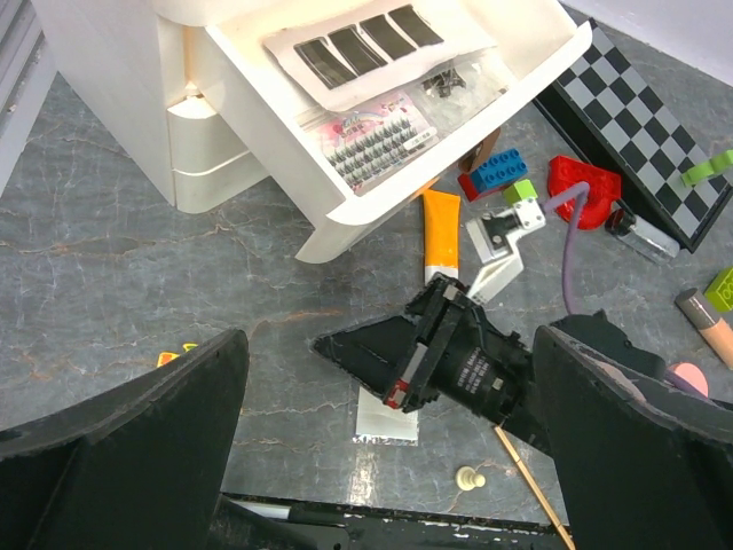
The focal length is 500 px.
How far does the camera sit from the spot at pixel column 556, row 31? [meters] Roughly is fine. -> 0.36 m.
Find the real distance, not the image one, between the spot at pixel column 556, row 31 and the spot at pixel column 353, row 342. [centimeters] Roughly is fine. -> 28 cm.
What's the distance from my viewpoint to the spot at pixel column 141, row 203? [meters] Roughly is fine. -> 0.44 m.
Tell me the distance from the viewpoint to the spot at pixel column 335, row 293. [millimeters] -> 474 mm.
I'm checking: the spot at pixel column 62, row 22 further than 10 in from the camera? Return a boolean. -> True
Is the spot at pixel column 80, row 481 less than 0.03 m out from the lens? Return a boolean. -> False
